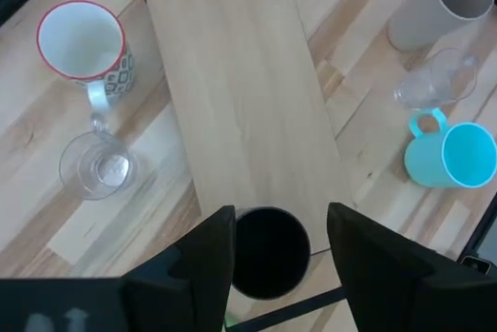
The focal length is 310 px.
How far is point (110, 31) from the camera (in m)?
0.35
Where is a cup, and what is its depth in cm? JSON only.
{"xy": [269, 251], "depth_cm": 27.9}
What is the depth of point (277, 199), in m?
0.40
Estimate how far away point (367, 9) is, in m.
0.49
